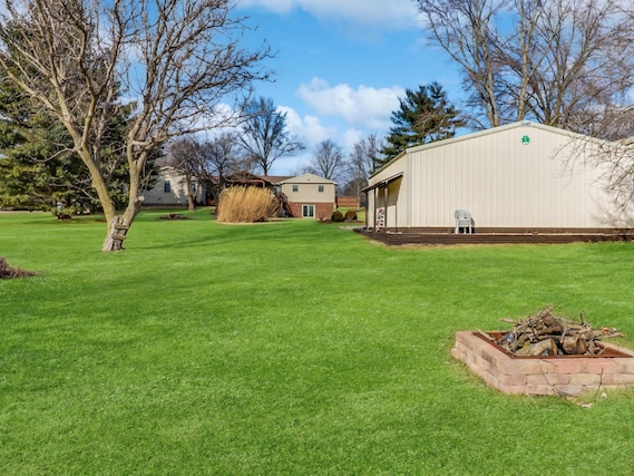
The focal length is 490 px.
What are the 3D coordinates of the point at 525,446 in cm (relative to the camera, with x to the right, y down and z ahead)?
(118, 118, 273)

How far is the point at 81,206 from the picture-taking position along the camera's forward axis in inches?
1109

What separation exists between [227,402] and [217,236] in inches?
618

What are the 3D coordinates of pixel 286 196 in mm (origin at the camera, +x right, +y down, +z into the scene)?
(-2513, -3463, 41161)

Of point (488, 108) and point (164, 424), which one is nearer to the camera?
point (164, 424)

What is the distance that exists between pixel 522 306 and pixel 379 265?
4.25 meters

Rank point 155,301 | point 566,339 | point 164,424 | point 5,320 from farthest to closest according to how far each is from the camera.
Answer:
point 155,301
point 5,320
point 566,339
point 164,424

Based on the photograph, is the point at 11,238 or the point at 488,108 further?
the point at 488,108

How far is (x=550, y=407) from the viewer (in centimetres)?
318

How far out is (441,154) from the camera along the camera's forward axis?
1492 cm

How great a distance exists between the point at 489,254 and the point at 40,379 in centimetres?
1033

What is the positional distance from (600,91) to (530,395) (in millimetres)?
7532

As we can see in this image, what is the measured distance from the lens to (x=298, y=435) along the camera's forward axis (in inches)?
115

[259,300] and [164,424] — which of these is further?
[259,300]

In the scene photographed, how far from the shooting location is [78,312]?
5971 mm

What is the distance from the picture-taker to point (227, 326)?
5369mm

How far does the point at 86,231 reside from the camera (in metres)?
20.8

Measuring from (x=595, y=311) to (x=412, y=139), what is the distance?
121 feet

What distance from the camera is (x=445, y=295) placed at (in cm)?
690

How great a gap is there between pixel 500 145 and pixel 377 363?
12.7 meters

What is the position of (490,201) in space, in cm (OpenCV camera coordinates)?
(545, -115, 1514)

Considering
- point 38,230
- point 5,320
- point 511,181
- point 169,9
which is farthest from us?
point 38,230

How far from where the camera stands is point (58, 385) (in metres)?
3.75
